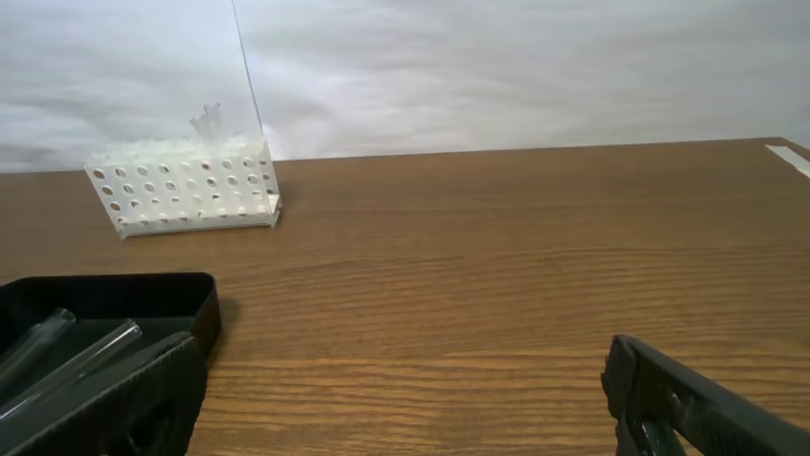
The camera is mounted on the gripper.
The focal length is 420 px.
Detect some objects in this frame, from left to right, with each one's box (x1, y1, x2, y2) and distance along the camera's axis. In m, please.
- clear glass test tube: [0, 319, 142, 421]; 0.321 m
- clear glass test tube: [0, 308, 76, 393]; 0.320 m
- white test tube rack: [85, 105, 281, 238]; 0.447 m
- clear glass test tube: [190, 114, 214, 142]; 0.473 m

